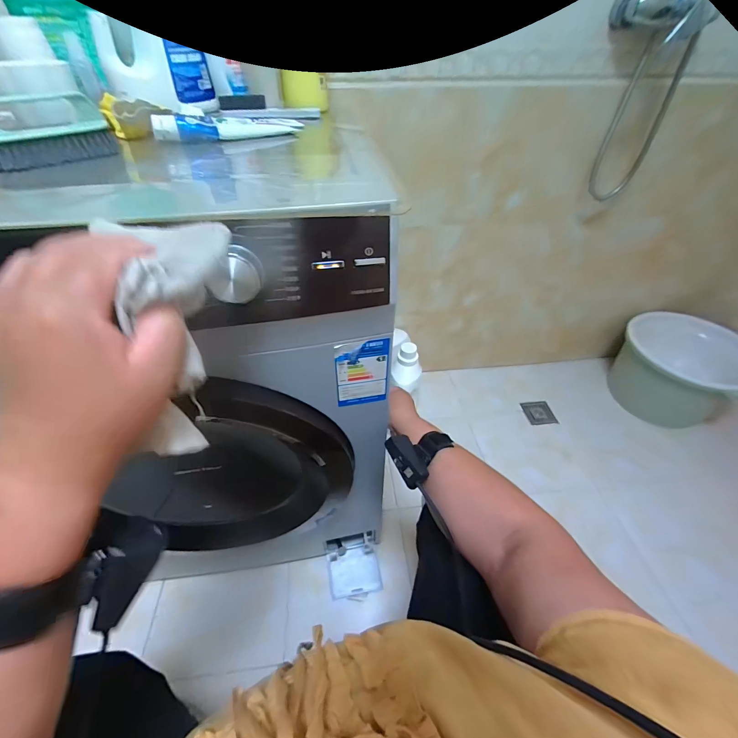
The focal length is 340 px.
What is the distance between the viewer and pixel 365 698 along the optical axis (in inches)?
9.22

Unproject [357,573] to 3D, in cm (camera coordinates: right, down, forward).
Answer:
(-2.9, 50.3, 82.8)

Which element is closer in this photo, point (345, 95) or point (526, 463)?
point (345, 95)

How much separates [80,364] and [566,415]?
163.9 centimetres

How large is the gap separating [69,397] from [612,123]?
1289mm

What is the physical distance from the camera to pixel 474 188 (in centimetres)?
96.2

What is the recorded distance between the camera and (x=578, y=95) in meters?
0.931

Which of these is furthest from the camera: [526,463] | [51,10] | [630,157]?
[526,463]

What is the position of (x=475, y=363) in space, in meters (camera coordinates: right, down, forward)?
(0.467, -0.025, 1.480)

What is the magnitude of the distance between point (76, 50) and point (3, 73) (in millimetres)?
218

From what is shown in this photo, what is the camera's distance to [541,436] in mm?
1227

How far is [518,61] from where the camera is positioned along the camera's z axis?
756 millimetres

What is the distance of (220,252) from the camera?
21.6 centimetres

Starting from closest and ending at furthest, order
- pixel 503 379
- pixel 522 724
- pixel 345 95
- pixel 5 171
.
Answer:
pixel 522 724
pixel 5 171
pixel 345 95
pixel 503 379

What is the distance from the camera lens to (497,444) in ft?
4.210

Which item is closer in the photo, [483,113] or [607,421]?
[483,113]

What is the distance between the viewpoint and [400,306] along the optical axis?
119.8 centimetres

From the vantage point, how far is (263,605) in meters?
0.809

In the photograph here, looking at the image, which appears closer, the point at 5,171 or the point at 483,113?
the point at 5,171

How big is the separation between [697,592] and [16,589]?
144.5 centimetres

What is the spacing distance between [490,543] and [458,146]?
0.947 metres

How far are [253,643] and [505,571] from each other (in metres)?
0.727

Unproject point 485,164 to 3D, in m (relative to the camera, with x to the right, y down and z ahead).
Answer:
(0.320, -0.558, 0.918)
